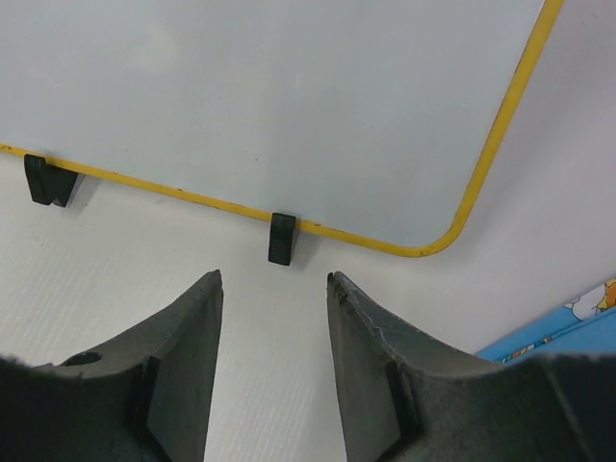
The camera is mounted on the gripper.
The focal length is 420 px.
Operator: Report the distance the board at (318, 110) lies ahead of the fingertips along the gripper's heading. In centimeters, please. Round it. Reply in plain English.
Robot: The forward offset of the board at (318, 110) from the gripper's fingertips along the gripper's axis is 8 centimeters.
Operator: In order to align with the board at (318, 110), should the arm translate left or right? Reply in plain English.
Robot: To center on the board at (318, 110), the arm must translate right.
